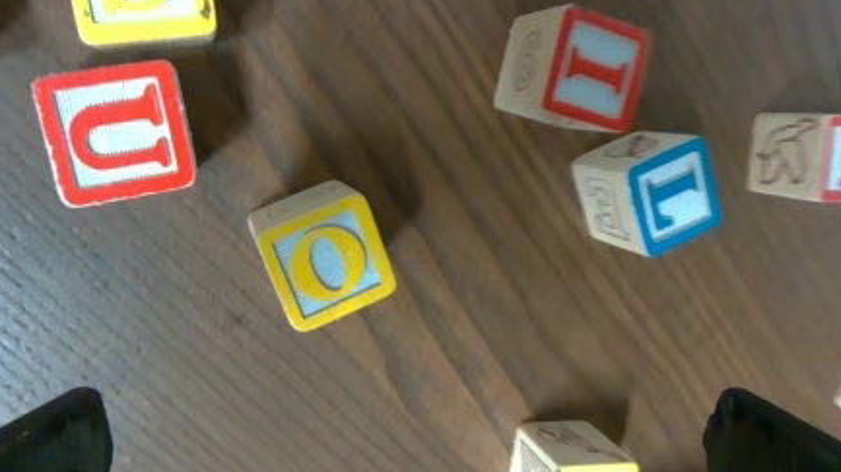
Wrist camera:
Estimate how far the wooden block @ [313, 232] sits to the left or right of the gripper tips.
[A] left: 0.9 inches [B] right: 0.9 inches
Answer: A
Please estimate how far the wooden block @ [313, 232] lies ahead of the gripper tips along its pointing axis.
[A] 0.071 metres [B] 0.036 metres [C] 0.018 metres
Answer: A
